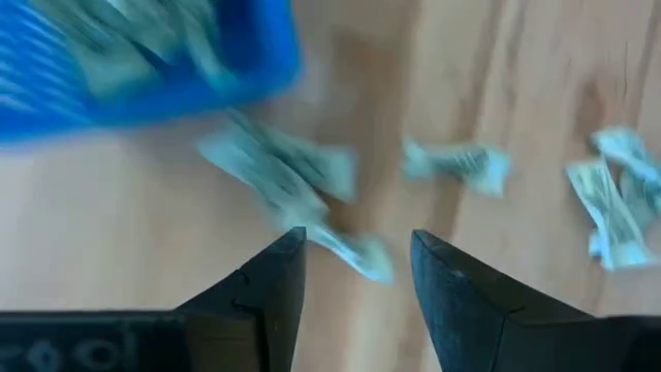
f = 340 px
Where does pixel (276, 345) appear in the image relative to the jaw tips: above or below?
below
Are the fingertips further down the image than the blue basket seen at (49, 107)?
yes
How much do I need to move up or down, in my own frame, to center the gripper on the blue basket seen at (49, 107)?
1.6 inches up
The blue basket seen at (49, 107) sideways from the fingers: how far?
5.0 inches to the left
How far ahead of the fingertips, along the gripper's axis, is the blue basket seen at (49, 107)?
about 1.6 inches
